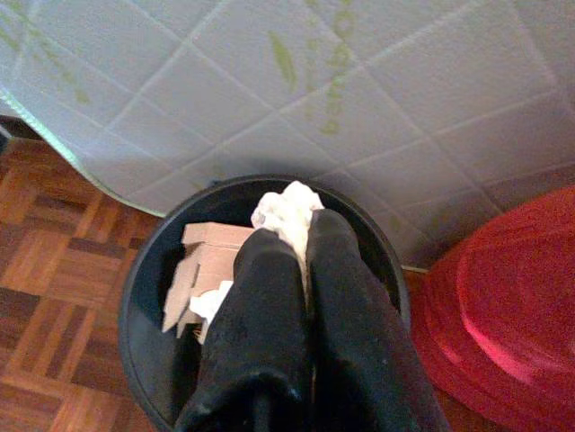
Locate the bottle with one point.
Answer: Not in view.
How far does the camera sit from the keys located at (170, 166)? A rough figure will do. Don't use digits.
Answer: Not in the image.
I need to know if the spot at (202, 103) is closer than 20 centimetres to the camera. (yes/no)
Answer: No.
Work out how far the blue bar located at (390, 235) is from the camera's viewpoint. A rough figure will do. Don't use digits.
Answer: No blue bar in view.
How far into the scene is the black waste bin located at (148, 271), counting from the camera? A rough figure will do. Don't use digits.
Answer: Forty-one centimetres.
